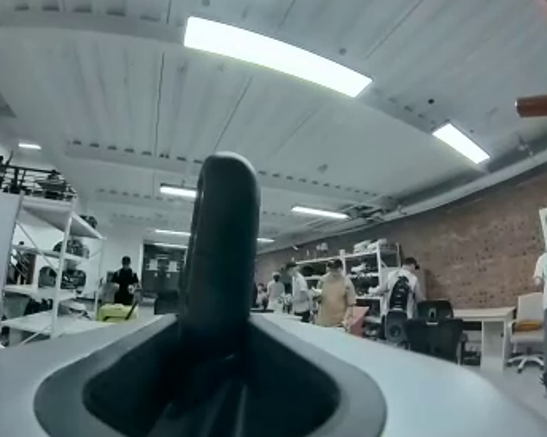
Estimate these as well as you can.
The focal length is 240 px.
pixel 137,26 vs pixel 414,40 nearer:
pixel 137,26
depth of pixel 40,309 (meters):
2.5
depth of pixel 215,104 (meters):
2.1
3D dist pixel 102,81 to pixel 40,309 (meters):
3.5
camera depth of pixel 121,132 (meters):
2.4
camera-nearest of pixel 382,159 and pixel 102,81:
pixel 102,81
